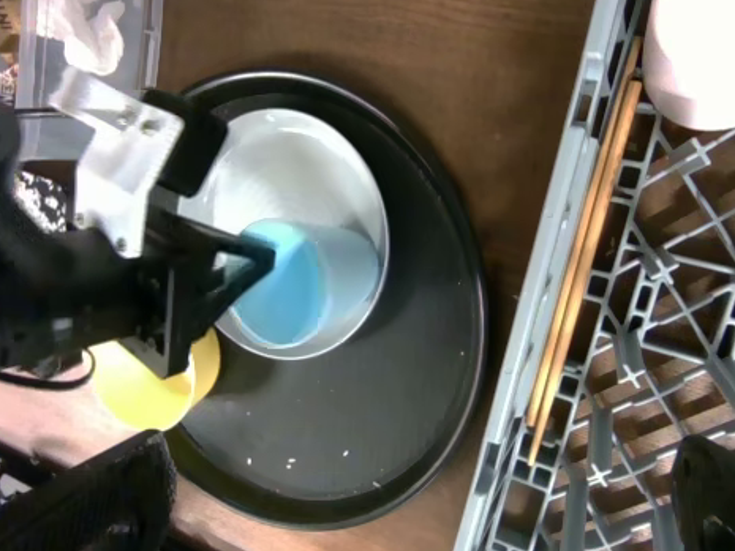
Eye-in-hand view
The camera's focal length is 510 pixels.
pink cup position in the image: (727, 43)
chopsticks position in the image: (585, 258)
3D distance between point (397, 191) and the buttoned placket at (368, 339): not found
